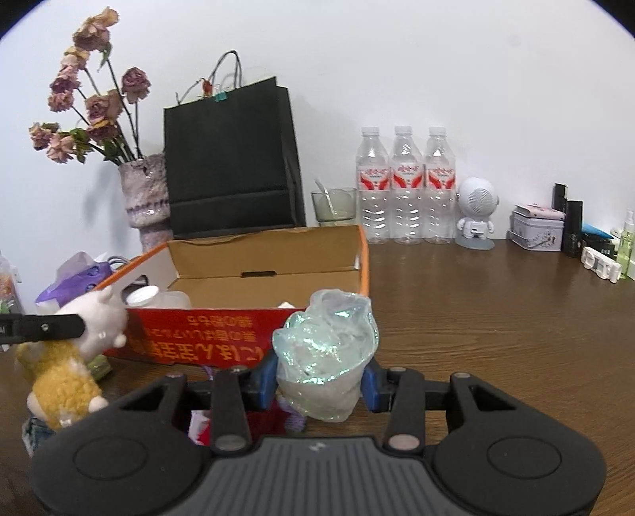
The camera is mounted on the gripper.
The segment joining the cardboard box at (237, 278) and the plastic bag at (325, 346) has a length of 0.366 m.
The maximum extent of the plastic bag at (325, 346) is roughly 0.059 m.
